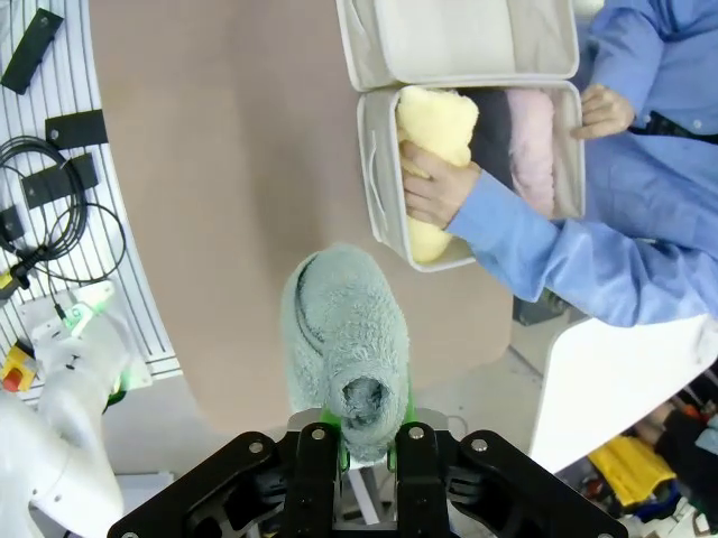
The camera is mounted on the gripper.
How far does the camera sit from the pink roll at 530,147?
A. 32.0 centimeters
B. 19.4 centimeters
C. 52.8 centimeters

C

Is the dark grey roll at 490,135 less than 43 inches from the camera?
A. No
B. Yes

B

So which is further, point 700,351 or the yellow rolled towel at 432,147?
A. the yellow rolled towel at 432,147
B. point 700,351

B

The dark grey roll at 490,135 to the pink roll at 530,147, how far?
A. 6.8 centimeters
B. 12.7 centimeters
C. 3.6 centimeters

A

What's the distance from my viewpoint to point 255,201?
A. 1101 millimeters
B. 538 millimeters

B

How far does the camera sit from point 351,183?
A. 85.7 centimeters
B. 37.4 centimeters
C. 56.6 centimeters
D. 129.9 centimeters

C

